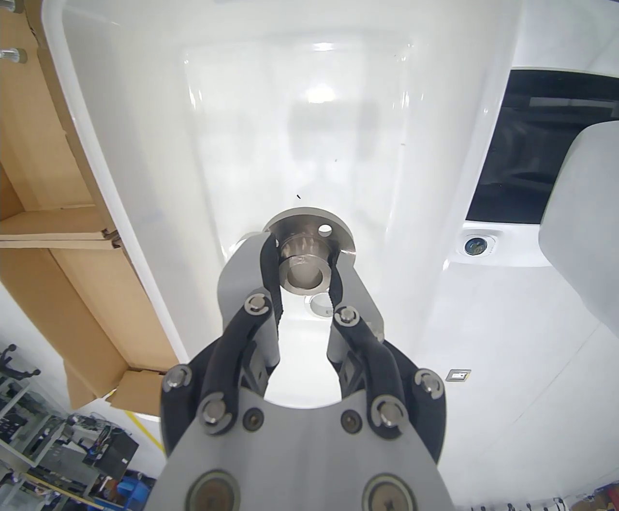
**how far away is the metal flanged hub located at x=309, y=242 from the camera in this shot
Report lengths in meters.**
It's about 0.125 m away.

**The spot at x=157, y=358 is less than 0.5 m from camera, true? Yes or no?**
Yes

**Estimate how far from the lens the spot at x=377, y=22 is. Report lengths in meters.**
That's 0.144 m.

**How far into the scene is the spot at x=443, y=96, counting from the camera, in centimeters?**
Roughly 15.9 cm from the viewpoint.

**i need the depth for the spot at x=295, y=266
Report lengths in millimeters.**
Roughly 126 mm from the viewpoint.

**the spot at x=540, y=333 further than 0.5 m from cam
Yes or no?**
Yes

